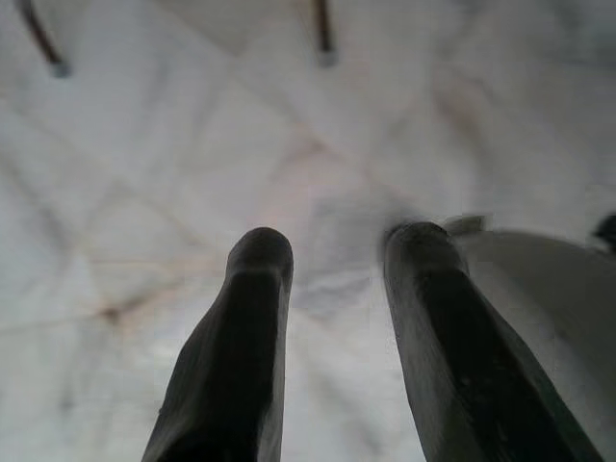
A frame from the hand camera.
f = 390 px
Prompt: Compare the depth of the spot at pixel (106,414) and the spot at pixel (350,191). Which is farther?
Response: the spot at pixel (106,414)

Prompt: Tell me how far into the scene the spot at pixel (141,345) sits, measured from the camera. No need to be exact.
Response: 26 inches

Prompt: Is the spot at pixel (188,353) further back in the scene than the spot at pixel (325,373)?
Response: nope

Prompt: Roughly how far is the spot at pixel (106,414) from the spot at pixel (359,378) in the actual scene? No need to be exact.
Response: 18 inches

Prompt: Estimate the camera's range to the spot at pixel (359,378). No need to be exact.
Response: 24 inches

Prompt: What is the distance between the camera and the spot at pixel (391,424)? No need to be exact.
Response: 24 inches

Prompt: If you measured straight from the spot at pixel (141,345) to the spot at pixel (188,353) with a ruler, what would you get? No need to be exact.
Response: 27 inches

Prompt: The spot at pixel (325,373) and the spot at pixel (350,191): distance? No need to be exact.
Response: 11 inches

